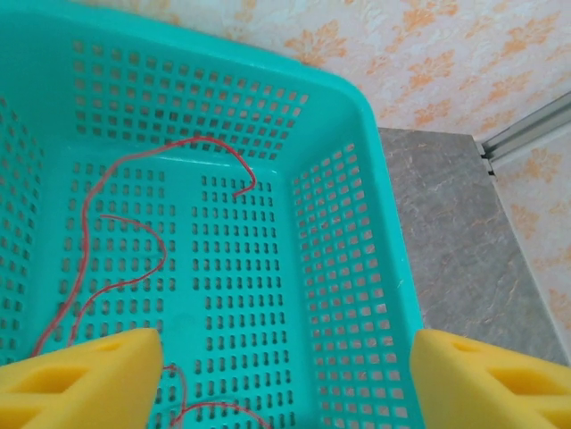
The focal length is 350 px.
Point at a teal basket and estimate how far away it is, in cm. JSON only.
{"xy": [282, 304], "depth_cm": 29.9}
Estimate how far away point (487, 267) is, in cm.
44.1
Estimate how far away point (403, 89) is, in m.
0.384
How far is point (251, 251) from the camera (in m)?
0.304
